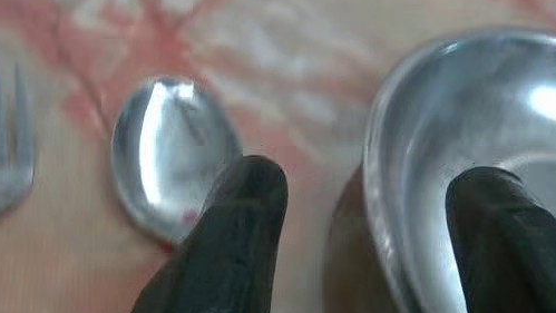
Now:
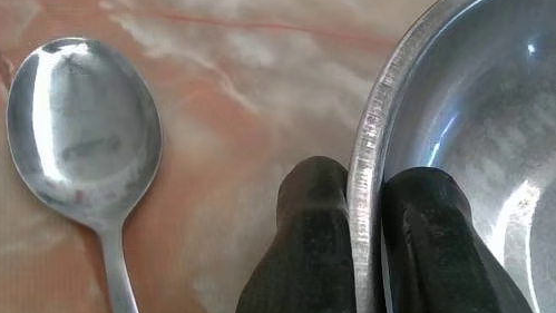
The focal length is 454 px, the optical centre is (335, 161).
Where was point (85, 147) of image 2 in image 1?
[185, 174]
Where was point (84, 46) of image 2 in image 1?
[186, 87]
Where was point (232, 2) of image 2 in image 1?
[298, 66]
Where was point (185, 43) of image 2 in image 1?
[258, 96]
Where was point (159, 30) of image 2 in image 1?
[235, 82]
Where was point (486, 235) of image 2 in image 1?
hidden
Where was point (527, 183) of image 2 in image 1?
out of view
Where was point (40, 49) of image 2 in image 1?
[149, 85]
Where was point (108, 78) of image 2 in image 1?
[207, 116]
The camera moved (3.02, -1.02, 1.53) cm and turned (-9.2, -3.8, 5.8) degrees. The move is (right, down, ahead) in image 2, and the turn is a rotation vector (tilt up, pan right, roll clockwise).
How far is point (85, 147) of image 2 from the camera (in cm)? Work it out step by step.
Match in image 1: (185, 174)
Lens distortion: small
Corrected for the turn = (185, 174) rotated by (9.2, 3.8, -5.8) degrees = (215, 115)
Parallax in x = 215 - 85 = 130 px
Pixels from centre = 215 - 335 = -120 px
Depth = (focal length * move right - pixels from centre * move ahead) / parallax = (454 * 3.02 - (-120) * 1.53) / 130 = (1371.08 - (-183.6)) / 130 = 1554.68 / 130 = 12.0 cm
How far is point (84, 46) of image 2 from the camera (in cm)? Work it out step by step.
Match in image 1: (186, 87)
Lens distortion: small
Corrected for the turn = (186, 87) rotated by (9.2, 3.8, -5.8) degrees = (203, 26)
Parallax in x = 203 - 84 = 119 px
Pixels from centre = 203 - 335 = -132 px
Depth = (focal length * move right - pixels from centre * move ahead) / parallax = (454 * 3.02 - (-132) * 1.53) / 119 = (1371.08 - (-201.96)) / 119 = 1573.04 / 119 = 13.2 cm
